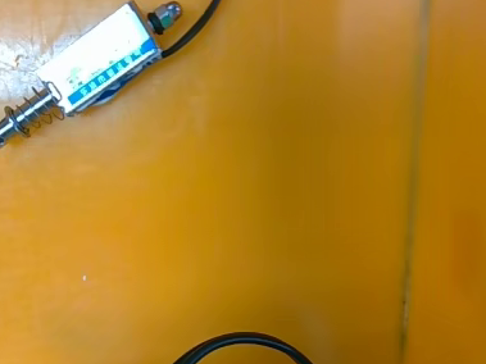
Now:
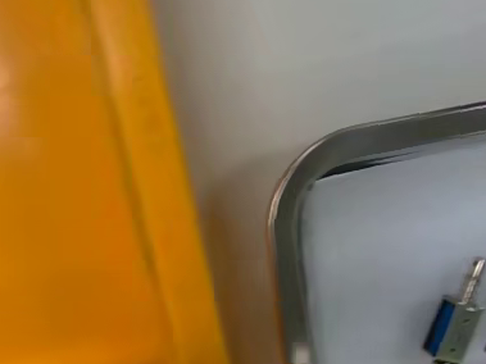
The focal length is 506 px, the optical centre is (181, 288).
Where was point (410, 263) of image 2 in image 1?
out of view
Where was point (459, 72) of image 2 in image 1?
out of view
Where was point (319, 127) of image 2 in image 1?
out of view
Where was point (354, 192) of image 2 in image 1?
out of view
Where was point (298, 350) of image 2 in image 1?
out of view
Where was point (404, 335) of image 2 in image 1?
out of view
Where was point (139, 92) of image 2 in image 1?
out of view
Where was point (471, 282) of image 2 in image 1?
out of view
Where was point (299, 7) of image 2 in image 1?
out of view
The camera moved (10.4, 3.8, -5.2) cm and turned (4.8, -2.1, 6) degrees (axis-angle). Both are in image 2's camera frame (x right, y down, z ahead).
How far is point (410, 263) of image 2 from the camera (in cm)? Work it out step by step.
Same point in image 1: out of view, so can't triangulate
Estimated depth ≈ 24.0 cm
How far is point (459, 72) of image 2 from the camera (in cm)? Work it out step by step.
Same point in image 1: out of view, so can't triangulate
Estimated depth ≈ 21.9 cm
